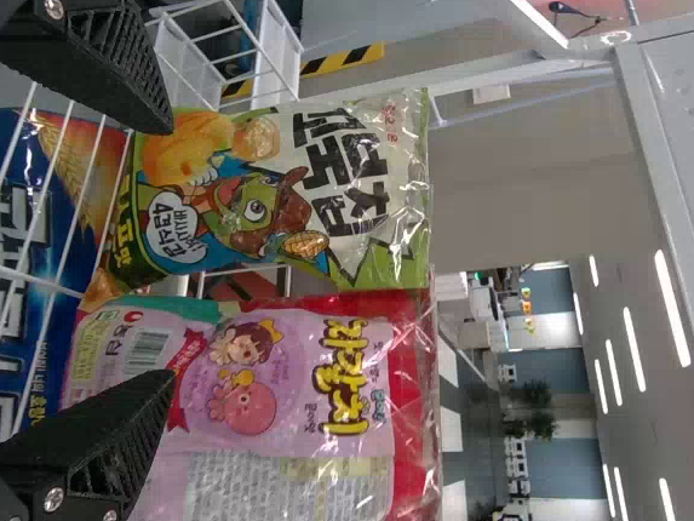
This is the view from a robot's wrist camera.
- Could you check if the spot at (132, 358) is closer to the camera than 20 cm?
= no
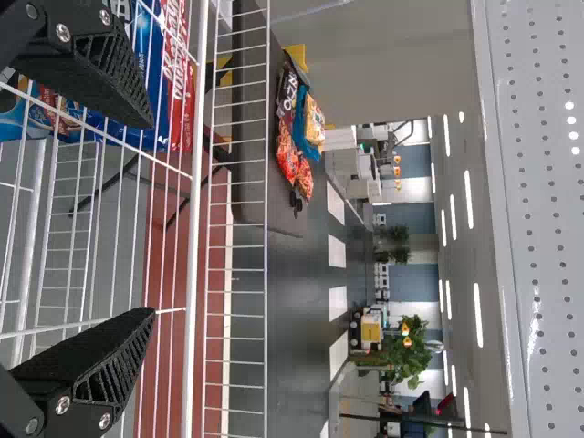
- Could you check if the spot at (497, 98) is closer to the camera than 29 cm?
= no
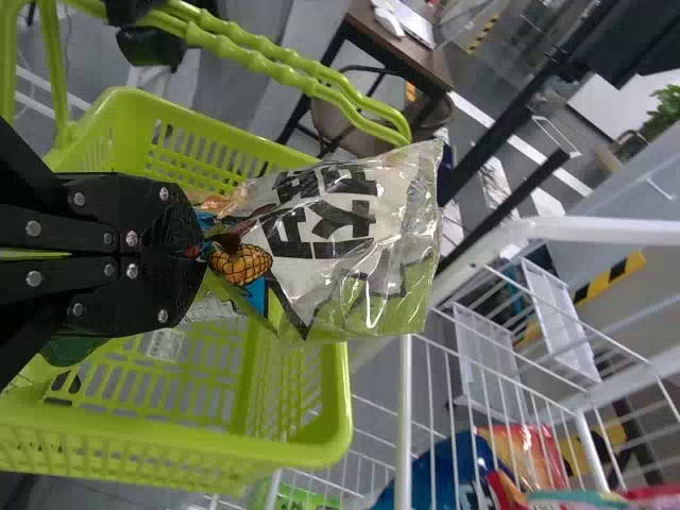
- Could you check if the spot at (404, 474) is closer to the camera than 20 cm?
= no
